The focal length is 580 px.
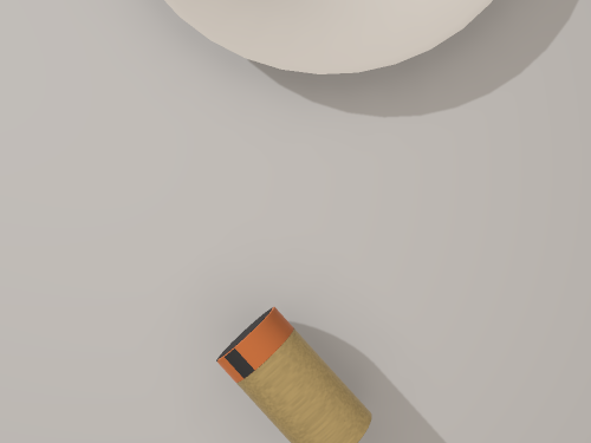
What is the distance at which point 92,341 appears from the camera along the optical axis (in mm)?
259

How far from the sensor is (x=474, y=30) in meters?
0.266

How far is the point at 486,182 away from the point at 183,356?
157mm

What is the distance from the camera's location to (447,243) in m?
0.263

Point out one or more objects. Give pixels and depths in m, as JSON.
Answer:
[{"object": "battery", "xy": [296, 390], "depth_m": 0.227}]

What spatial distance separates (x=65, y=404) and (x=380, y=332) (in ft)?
0.473

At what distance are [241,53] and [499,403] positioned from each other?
0.627 ft

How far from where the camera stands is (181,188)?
26.1 cm

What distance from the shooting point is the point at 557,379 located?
0.860 ft

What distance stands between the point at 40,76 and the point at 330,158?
0.442 ft

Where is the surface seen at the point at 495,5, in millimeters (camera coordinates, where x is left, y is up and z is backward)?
(-90, 98, -266)

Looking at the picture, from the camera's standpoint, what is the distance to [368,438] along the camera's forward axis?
0.260 metres

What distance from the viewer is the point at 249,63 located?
0.864 ft

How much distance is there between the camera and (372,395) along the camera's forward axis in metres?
0.261

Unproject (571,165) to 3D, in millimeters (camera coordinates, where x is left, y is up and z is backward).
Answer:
(-125, 25, -265)
